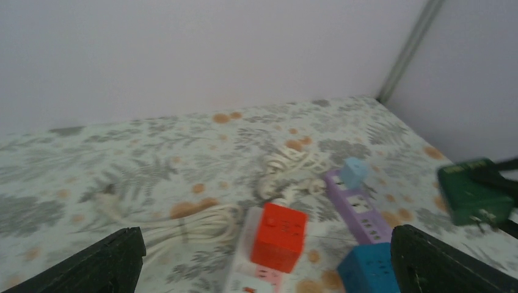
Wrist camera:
Operator: Name the object, the purple power strip or the cube at (x=277, y=248), that is farther from the gripper's fingertips.
A: the purple power strip
B: the cube
Robot: A: the purple power strip
Operator: which direction does the cube at (x=277, y=248) need to be dragged to reach the floral table cover at (x=178, y=162), right or left?
A: right
B: left
Robot: B: left
Operator: If the robot picked up the floral table cover at (x=178, y=162), which way would it have to carry it in the image to reach the purple power strip, down or up?
A: down
B: up
Robot: A: down
Operator: quick depth q: does the floral table cover at (x=178, y=162) need to go farther from the cam or closer to the cam to get to the cube at (x=277, y=248)?
A: farther
B: closer
Robot: B: closer
